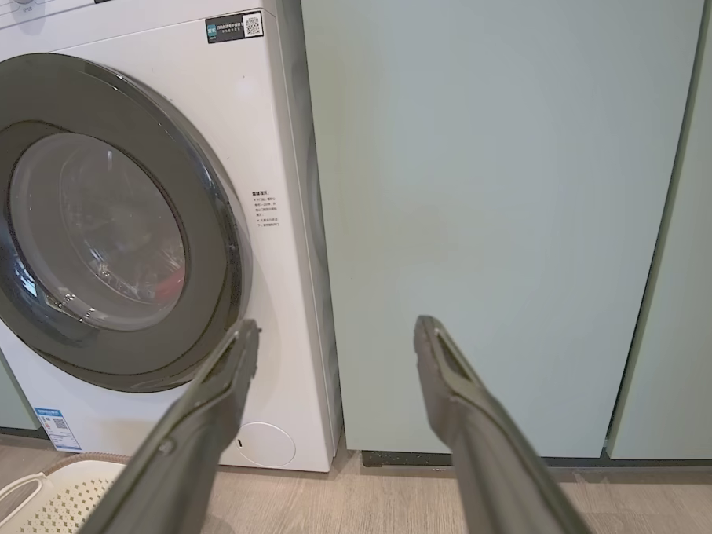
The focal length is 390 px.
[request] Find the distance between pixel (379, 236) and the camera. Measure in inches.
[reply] 19.8 in
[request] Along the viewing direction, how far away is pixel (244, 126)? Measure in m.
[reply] 0.456 m
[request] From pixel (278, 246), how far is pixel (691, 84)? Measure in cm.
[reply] 51.0 cm
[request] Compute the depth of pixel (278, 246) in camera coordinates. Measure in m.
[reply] 0.512 m
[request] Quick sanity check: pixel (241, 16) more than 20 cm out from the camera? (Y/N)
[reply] Y
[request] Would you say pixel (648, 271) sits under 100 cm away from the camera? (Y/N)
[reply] Y
